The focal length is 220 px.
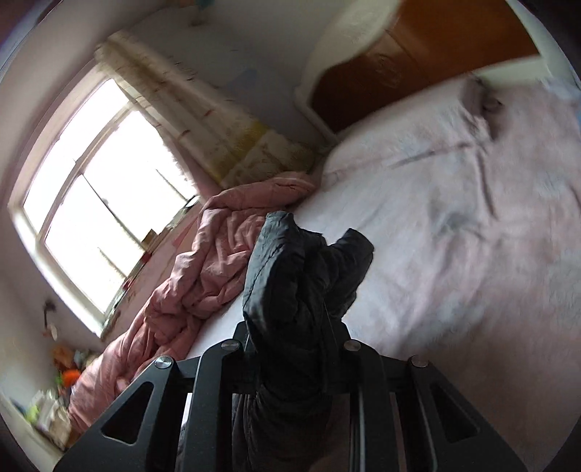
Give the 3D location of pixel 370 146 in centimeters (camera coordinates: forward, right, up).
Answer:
(57.8, 23.5, 28.8)

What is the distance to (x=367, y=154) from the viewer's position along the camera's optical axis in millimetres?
596

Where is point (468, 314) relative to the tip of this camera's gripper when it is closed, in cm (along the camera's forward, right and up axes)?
(2.8, 17.3, -3.1)

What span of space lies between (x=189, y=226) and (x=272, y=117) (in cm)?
84.0

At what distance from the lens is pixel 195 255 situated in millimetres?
753

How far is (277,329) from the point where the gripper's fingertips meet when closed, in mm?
43

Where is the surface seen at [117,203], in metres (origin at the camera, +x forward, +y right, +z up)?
(1.181, -1.181, 0.281)

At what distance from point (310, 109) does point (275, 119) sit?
23.2 cm

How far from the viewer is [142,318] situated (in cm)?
71.3

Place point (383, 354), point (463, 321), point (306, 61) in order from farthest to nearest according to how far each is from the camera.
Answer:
point (306, 61)
point (383, 354)
point (463, 321)

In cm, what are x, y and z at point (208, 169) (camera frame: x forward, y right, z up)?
(106.0, -41.7, 39.0)

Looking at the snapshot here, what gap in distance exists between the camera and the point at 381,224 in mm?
398

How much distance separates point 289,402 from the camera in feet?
0.267

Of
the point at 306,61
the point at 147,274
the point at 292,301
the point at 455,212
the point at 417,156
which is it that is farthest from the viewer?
the point at 147,274

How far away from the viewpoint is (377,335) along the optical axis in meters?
0.237

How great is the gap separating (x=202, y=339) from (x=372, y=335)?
581 mm

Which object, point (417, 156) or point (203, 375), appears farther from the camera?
point (417, 156)

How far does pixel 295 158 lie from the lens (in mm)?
1124

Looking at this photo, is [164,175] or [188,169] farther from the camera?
[164,175]

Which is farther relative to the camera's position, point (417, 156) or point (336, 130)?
point (336, 130)

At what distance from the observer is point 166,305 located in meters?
0.675

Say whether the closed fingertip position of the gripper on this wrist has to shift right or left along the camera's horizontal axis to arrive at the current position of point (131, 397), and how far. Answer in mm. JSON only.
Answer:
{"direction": "left", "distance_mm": 52}

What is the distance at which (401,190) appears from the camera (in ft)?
1.383

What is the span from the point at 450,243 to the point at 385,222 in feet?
0.543

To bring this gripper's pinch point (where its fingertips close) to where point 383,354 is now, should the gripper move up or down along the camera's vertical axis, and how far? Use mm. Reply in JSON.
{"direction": "down", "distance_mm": 85}

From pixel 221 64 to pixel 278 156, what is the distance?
81.8cm
